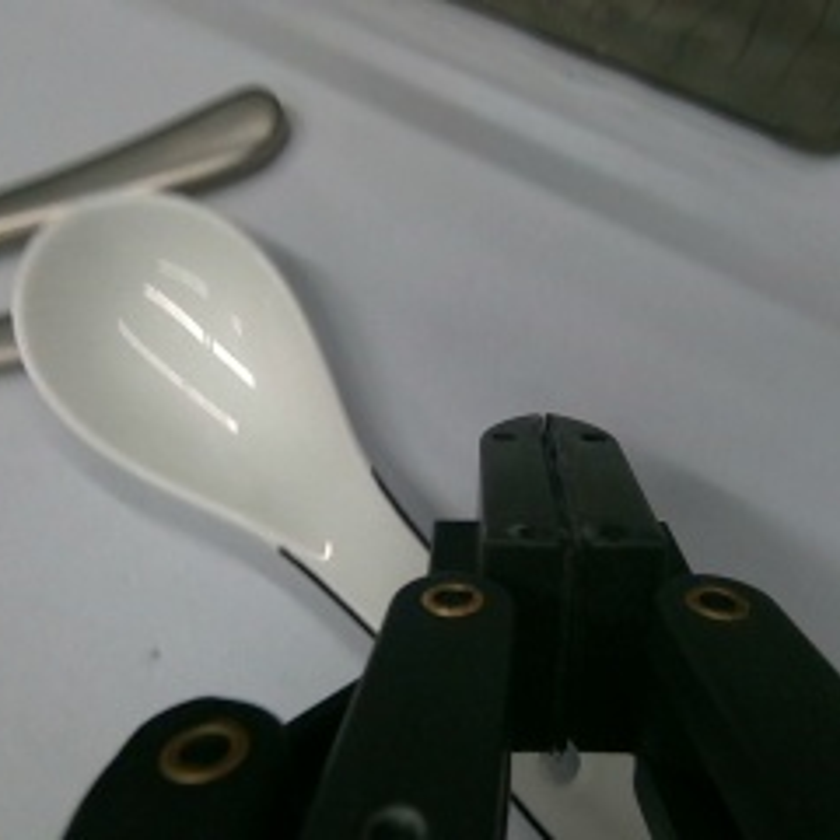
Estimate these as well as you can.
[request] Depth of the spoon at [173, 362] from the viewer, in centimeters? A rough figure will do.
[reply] Approximately 13 cm.
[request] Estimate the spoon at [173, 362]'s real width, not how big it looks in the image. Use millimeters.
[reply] Around 39 mm, I'd say.
